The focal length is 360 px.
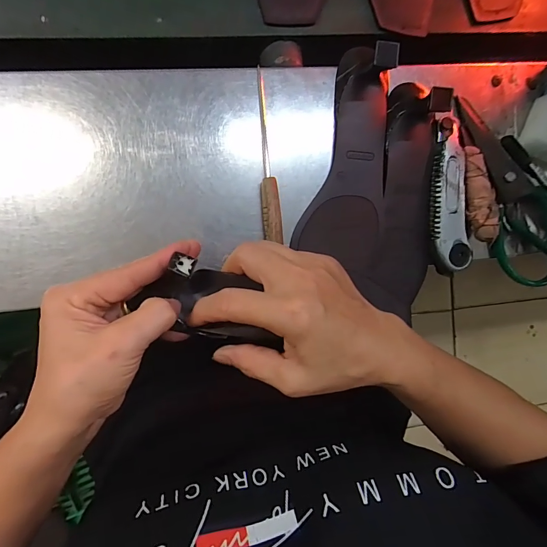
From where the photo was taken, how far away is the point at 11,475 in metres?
0.208

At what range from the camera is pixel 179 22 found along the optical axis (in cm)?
34.2

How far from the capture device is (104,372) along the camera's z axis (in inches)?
8.27

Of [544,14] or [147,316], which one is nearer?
[147,316]

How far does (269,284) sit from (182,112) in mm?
192

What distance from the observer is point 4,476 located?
209 millimetres

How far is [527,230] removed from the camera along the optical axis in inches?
15.42

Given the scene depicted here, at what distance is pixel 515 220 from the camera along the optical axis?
38.7cm

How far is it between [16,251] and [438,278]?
4.374ft

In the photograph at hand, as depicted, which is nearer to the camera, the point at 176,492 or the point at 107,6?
the point at 176,492

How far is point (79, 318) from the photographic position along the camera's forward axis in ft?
0.720

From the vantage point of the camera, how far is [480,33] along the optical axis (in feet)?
1.272

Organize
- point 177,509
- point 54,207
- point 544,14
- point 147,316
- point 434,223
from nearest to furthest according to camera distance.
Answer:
point 177,509
point 147,316
point 54,207
point 434,223
point 544,14

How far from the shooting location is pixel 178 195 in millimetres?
329

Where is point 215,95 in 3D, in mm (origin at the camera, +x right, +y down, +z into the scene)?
(-52, -161, 330)

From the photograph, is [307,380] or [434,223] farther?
[434,223]

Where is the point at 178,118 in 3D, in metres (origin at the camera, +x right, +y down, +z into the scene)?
(-0.085, -0.138, 0.325)

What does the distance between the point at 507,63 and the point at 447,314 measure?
42.78 inches

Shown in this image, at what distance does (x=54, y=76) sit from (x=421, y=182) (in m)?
0.345

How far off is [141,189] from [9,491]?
0.233m

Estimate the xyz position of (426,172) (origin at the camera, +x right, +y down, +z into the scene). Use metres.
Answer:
(0.151, -0.100, 0.361)

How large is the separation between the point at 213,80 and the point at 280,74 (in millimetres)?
62

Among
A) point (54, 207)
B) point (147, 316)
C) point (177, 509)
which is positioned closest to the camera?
point (177, 509)
